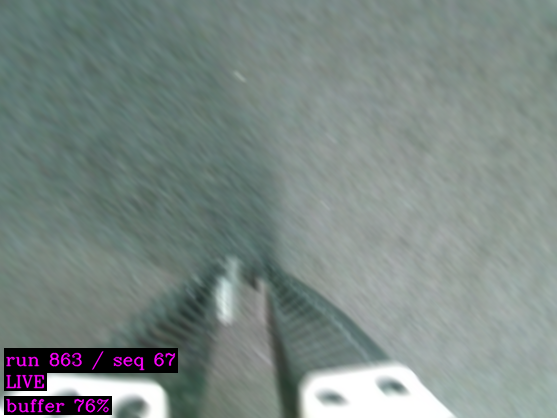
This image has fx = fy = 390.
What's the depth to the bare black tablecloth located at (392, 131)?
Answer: roughly 0.134 m
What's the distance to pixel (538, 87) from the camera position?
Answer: roughly 0.129 m
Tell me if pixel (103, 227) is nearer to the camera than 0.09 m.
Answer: no
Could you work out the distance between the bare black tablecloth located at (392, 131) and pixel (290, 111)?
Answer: roughly 0.035 m
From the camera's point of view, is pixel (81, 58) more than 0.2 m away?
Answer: no
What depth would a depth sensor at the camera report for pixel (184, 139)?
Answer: roughly 0.136 m
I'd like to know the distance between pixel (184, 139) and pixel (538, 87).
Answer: roughly 0.119 m
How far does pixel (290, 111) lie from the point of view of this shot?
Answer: roughly 0.133 m
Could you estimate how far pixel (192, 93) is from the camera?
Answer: roughly 0.132 m
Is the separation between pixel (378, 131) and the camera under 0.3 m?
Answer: yes
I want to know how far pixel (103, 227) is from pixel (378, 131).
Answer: roughly 0.104 m
